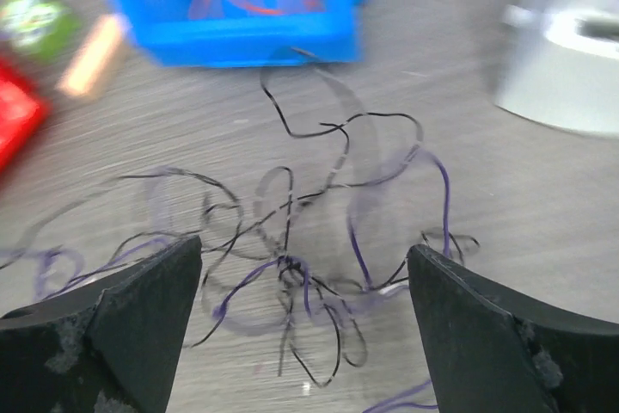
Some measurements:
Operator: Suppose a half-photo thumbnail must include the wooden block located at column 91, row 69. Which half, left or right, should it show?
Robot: Left.
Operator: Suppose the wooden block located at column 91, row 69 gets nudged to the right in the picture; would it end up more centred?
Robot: Yes.
